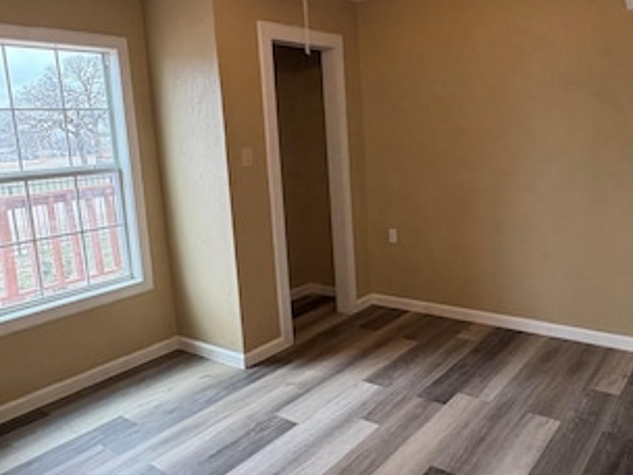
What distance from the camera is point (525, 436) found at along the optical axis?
98.0 inches

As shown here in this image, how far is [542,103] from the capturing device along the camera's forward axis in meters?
3.27

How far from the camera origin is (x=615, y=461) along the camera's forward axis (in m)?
2.26

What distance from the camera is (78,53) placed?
3.24 meters

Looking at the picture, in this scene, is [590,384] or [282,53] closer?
[590,384]

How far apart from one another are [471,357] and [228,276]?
156 cm

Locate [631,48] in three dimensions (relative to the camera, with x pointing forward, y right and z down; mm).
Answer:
(2895, 1727, -1032)

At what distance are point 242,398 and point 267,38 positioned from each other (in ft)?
6.93

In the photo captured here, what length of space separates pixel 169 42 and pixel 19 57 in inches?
31.5

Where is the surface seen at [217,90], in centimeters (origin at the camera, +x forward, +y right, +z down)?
(315, -55, -84)

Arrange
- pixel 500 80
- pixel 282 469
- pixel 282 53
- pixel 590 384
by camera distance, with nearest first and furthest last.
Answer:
pixel 282 469, pixel 590 384, pixel 500 80, pixel 282 53

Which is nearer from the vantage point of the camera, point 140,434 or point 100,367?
point 140,434

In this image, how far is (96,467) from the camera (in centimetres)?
254

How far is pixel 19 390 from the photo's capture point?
10.2 ft

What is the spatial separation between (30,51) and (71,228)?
1.00 metres

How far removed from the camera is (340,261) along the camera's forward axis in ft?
14.2

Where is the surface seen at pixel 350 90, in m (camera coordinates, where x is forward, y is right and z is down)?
(4.03, 0.26, -1.09)

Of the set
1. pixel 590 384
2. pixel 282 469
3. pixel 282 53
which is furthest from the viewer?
pixel 282 53

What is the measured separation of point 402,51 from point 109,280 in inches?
97.7

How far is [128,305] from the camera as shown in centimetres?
354

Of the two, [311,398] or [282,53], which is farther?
[282,53]

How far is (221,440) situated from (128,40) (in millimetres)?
2364

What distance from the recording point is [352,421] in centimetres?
273
